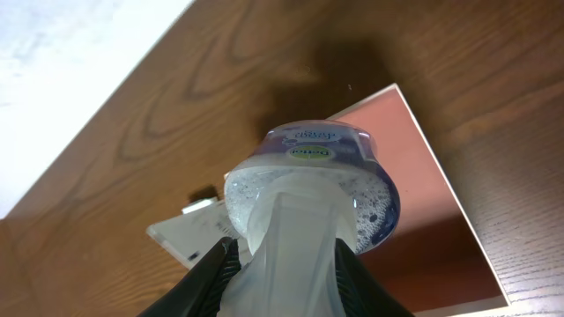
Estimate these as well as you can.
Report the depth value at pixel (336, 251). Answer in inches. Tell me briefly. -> About 3.3 inches.
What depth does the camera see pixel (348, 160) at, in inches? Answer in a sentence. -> It's roughly 4.6 inches from the lens.
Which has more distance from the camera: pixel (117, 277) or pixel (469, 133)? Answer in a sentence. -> Pixel (117, 277) is further.
